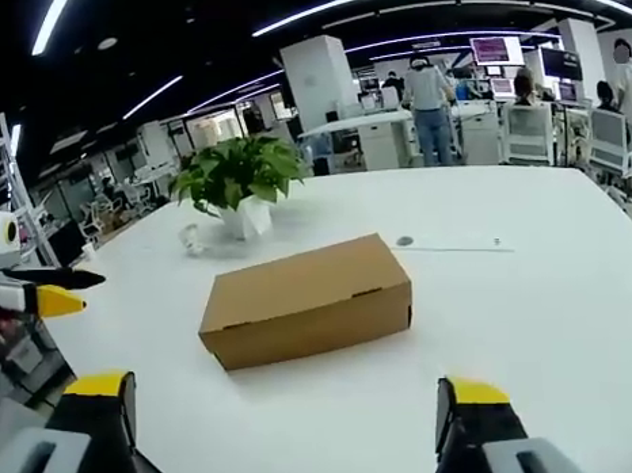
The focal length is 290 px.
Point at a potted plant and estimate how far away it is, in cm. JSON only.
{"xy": [233, 178], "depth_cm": 73.8}
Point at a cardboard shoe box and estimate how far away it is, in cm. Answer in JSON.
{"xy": [342, 294], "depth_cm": 35.9}
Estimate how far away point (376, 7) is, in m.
3.44
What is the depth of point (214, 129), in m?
5.60
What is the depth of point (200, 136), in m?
5.62
